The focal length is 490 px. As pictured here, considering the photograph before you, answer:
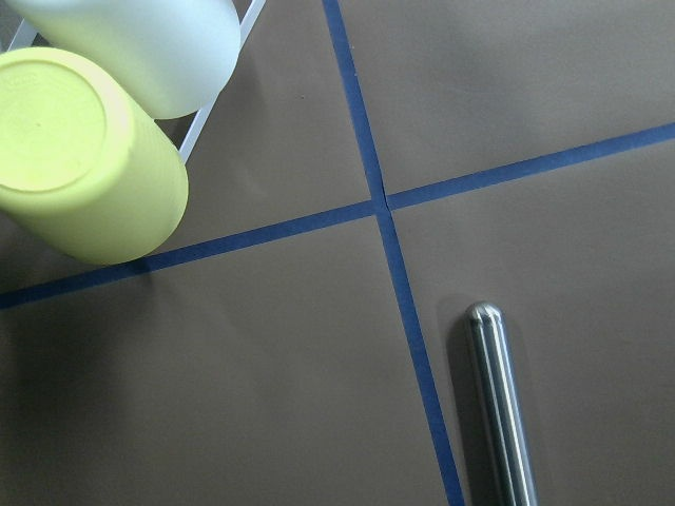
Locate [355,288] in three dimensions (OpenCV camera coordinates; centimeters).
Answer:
(1.1, 2.0, 30.9)

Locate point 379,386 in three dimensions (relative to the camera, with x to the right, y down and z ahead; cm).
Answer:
(2.6, 8.2, 30.8)

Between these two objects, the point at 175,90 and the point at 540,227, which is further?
the point at 540,227

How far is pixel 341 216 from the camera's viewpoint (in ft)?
1.016

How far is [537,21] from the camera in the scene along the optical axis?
0.305 meters

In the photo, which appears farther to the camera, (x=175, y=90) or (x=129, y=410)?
(x=129, y=410)

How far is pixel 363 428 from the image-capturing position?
0.308 metres

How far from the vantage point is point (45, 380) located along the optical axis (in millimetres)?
316

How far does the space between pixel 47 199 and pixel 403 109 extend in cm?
21.6

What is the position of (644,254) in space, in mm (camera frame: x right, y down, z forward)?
(189, -1, 301)

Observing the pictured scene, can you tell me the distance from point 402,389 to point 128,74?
0.229 metres

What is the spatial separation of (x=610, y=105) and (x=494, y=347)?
16.6 cm

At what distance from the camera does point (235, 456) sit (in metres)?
0.311

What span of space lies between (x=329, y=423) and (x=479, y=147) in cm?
19.7

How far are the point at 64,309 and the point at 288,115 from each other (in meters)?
0.190

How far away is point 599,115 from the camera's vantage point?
303 mm

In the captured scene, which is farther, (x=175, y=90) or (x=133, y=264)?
(x=133, y=264)

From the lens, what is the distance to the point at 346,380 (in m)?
0.309

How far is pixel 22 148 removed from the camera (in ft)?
0.509

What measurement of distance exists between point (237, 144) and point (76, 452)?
224 millimetres

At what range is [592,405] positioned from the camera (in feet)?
0.992
